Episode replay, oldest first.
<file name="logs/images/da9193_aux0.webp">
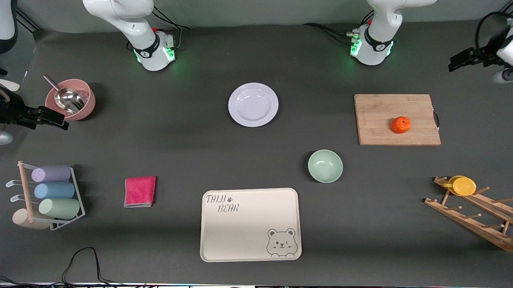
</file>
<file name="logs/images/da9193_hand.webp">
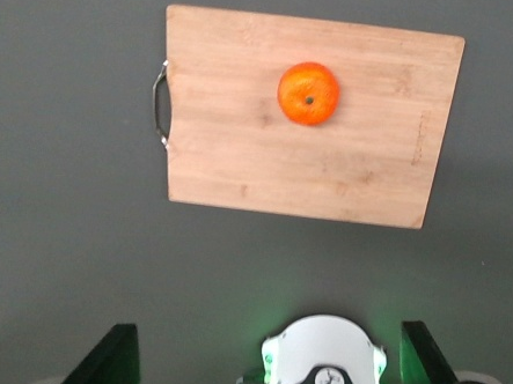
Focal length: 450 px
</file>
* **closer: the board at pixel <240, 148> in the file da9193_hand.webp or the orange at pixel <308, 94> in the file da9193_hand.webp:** The orange.
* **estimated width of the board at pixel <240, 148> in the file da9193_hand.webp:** 0.325 m.
